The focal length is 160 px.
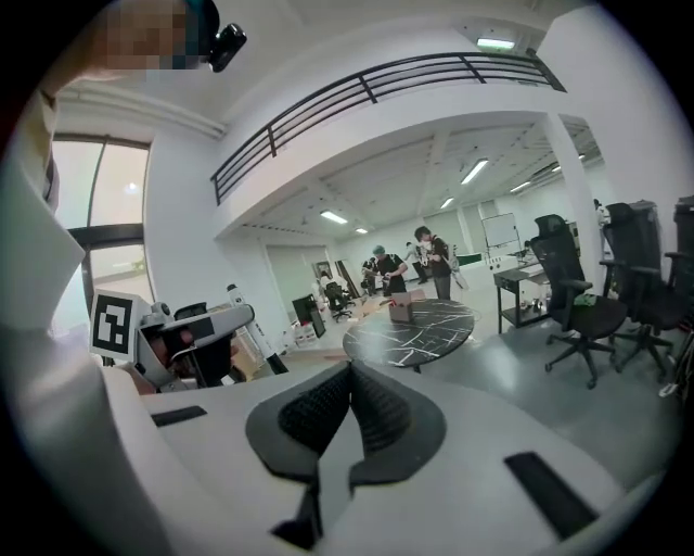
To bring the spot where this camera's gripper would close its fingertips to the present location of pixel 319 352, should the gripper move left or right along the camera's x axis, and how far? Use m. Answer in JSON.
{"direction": "left", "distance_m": 0.608}

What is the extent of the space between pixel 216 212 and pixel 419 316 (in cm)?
360.5

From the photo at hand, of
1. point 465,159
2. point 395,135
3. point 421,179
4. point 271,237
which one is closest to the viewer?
point 395,135

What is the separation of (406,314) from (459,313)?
33.8 centimetres

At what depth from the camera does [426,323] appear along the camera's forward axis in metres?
0.933

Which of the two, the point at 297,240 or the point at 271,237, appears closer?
the point at 271,237

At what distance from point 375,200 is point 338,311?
11.307 ft

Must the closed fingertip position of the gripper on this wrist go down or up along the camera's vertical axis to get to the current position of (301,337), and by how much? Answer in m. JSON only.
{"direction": "down", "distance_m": 1.362}

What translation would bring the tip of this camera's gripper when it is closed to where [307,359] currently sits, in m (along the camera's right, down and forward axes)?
(-0.794, 1.430, 2.727)

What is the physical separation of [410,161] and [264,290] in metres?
4.063

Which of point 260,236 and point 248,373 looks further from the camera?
point 260,236

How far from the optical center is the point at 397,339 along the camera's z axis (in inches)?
33.80

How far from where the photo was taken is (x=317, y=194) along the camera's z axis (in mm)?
3002

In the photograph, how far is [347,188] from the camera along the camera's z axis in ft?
10.212

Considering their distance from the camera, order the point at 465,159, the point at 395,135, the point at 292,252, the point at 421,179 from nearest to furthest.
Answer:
the point at 395,135 < the point at 465,159 < the point at 421,179 < the point at 292,252

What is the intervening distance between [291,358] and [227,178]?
12.353 ft

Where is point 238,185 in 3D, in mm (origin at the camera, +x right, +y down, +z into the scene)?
(-2020, -1709, 2373)

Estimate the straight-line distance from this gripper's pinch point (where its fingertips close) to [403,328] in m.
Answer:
0.951

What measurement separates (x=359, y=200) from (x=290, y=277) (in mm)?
2818

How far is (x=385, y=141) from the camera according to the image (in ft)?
5.146

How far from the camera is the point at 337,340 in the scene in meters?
3.492

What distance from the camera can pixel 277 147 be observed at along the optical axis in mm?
2011

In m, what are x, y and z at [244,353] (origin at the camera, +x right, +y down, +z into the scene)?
(-1.807, 1.249, 2.388)

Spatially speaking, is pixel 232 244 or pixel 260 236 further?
pixel 260 236

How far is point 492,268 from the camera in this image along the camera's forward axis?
356.0cm

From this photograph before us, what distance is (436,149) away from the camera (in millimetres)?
2036

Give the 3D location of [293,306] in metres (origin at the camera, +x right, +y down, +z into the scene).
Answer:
(-1.582, 0.735, 4.383)
